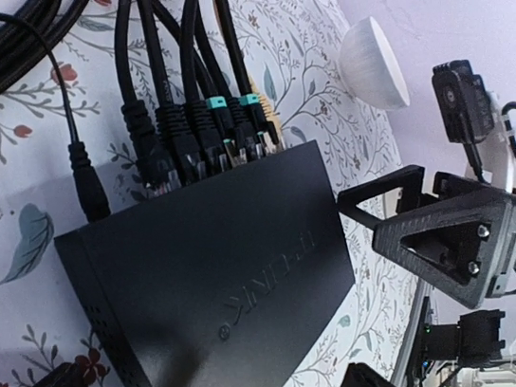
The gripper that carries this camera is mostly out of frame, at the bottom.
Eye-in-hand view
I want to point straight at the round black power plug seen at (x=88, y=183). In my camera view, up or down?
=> up
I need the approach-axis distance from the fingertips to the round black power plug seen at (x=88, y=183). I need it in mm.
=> 32mm
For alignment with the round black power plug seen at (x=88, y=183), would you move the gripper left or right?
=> left
